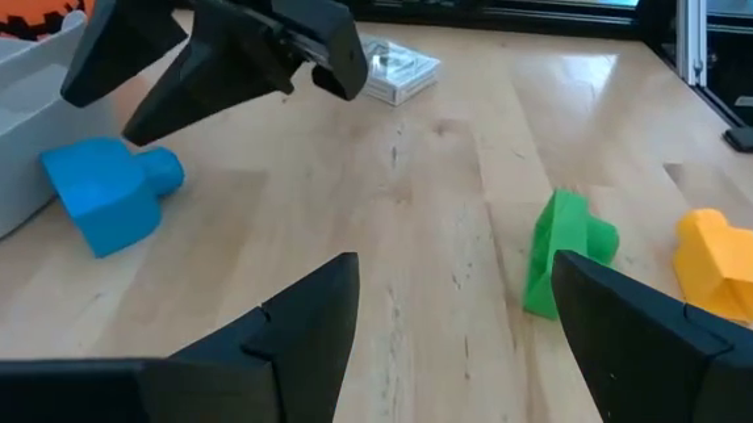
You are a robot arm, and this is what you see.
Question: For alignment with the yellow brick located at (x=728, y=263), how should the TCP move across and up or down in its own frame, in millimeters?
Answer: 143 mm right, 48 mm down

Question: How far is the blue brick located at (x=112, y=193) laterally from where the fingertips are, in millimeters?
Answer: 161 mm left

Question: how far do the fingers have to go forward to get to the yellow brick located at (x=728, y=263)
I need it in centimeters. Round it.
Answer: roughly 8 cm

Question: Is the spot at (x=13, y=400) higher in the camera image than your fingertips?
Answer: no

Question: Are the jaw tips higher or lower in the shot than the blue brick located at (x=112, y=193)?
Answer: lower

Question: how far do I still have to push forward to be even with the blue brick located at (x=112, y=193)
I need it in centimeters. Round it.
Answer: roughly 10 cm

